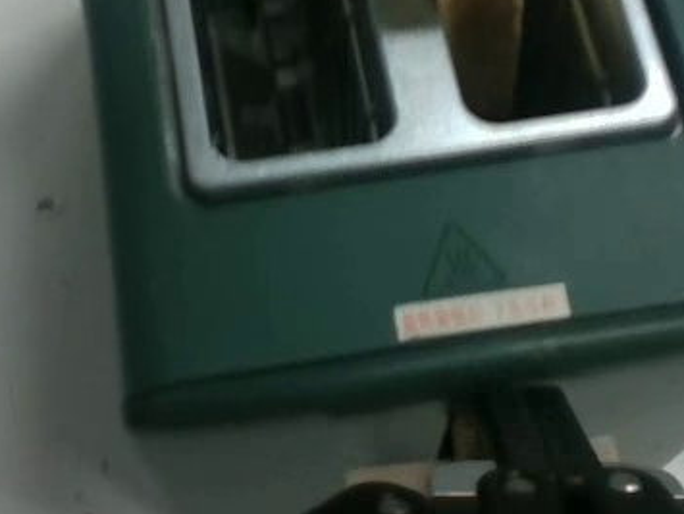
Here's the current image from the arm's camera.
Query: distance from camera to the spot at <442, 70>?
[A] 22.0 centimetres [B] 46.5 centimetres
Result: A
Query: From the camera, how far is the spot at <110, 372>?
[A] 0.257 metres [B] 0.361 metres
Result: B
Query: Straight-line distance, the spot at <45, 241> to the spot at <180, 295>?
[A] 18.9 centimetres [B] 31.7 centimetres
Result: A
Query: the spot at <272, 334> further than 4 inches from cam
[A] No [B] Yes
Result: B
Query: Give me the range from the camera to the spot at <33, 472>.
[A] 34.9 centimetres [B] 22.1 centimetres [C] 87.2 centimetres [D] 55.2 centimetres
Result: A
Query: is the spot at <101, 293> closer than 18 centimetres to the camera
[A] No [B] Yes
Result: A
